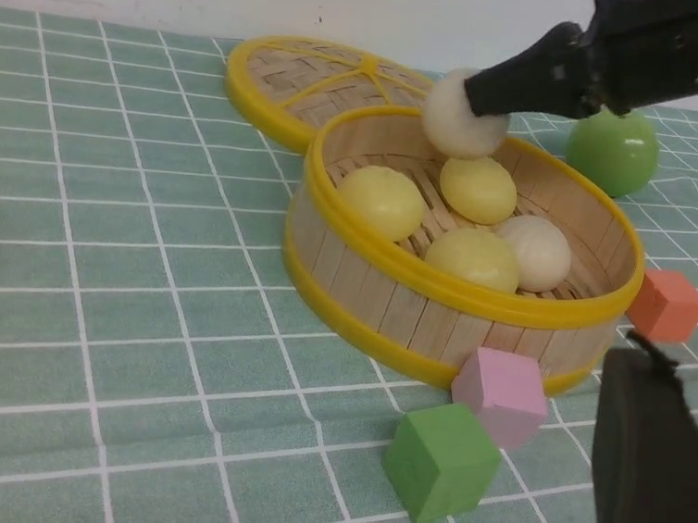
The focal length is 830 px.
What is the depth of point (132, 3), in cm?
71.8
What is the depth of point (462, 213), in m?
0.575
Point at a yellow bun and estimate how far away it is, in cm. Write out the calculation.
Pixel: (382, 197)
Edges: (354, 170), (417, 228)
Size in the image = √((417 − 354)² + (228 − 170)²) = 86 px
Physical size ≈ 5.1 cm
Distance from the camera = focal length × physical size ÷ size in the image = 830 × 5.1 ÷ 86 = 49.2 cm
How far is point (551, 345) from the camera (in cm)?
45.1
